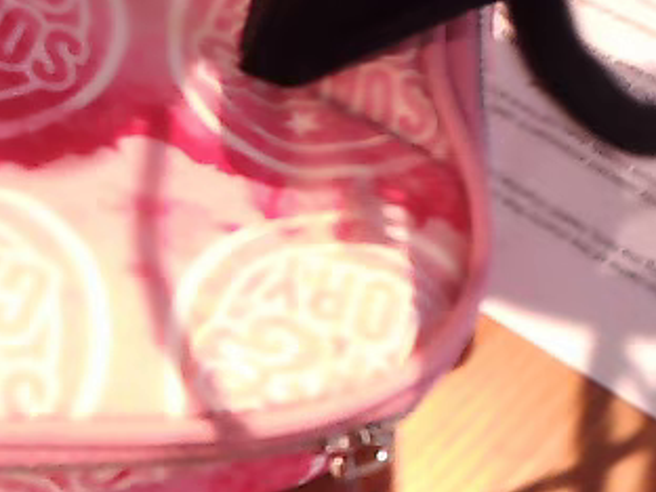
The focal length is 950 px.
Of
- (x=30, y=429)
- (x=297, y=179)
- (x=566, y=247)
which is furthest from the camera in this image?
(x=566, y=247)

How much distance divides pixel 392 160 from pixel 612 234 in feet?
0.257

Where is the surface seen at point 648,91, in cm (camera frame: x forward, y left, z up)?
(24.2, -8.0, 3.8)

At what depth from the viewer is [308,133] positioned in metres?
0.173

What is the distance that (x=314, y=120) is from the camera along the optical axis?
0.175 m

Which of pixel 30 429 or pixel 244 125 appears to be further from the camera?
pixel 244 125

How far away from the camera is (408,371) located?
15.1 cm

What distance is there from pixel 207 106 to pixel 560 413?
0.100m

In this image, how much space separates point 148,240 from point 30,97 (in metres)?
0.033

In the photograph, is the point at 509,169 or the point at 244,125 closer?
the point at 244,125

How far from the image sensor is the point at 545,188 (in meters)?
0.230

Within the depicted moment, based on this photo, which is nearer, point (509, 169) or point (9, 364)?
point (9, 364)

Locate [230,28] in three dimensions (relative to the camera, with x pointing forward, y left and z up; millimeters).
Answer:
(179, 18, 40)

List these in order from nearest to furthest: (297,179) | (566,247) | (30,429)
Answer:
(30,429)
(297,179)
(566,247)

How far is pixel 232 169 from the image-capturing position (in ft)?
0.548

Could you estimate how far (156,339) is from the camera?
0.147 metres

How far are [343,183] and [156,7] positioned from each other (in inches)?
1.88

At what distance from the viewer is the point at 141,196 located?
160mm

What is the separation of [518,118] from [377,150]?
0.252ft

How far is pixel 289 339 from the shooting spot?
151mm

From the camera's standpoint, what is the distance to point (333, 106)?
176 millimetres

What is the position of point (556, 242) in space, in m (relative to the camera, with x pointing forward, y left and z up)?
(0.224, -0.053, 0.001)

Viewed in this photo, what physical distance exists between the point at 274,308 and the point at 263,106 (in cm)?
4.1
